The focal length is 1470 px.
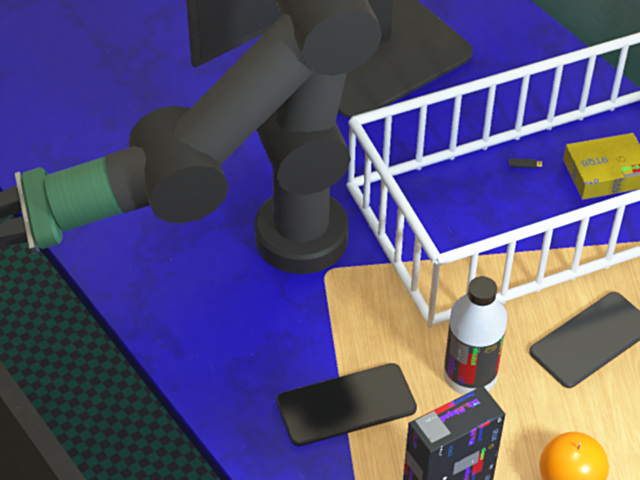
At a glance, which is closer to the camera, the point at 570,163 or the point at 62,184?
the point at 62,184

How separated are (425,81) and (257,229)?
35.4 cm

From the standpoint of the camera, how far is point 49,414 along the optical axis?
2.703 metres

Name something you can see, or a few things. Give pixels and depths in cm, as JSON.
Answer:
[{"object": "plug", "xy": [524, 163], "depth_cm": 185.2}, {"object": "box", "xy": [604, 165], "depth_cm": 181.9}]

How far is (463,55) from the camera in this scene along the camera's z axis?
1975 millimetres

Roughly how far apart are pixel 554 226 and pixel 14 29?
0.825 metres

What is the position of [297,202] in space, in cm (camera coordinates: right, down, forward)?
(-2.6, -4.3, 167.5)

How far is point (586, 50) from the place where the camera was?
1816 mm

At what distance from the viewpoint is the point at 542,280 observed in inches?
67.45

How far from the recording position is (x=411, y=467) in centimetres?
145.1

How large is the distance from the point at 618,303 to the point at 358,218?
0.329 metres

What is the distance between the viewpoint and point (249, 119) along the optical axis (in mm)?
1522

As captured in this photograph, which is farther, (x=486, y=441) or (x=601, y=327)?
(x=601, y=327)

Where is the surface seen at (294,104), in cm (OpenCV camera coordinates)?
(-2.7, -14.5, 157.0)

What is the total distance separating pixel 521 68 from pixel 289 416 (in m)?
0.525

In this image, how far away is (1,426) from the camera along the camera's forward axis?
4.908 ft

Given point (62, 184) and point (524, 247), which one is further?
point (524, 247)

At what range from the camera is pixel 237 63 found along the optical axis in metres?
1.524
